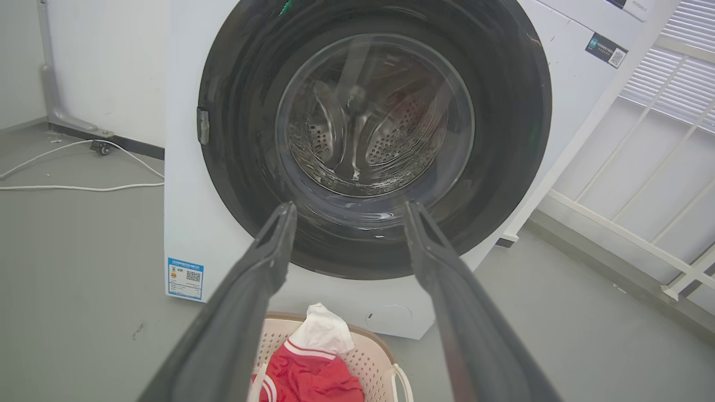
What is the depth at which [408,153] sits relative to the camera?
0.51 m

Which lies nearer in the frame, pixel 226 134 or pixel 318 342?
pixel 226 134

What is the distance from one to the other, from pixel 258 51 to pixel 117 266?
0.65 metres

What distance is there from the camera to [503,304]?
3.243 feet

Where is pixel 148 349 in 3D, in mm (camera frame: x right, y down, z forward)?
(-403, 304, 524)

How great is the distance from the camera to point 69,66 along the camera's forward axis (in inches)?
34.73

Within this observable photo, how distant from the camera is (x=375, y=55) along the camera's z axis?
39.4 cm

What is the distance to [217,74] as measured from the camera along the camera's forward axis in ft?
1.15

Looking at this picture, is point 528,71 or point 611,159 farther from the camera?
point 611,159

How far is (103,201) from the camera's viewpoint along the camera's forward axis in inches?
31.44

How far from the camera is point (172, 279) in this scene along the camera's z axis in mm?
569

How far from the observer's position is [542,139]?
1.273 feet

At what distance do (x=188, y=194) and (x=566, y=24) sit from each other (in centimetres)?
62.4

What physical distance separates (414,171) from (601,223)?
170.0cm

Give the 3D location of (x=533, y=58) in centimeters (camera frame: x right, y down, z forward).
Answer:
(22.1, -16.9, 33.6)

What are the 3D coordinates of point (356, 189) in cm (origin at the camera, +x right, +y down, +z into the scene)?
(0.2, -0.9, 54.2)

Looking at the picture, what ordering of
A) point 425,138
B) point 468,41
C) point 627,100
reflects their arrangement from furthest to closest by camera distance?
point 627,100 > point 425,138 > point 468,41

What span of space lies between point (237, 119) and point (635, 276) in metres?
2.06

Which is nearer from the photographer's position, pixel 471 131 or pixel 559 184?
pixel 471 131

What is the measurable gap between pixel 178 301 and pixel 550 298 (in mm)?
1316

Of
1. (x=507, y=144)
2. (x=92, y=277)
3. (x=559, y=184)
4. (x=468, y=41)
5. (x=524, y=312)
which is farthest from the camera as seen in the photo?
(x=559, y=184)

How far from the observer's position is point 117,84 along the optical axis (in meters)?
0.92

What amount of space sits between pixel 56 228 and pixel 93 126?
19.09 inches
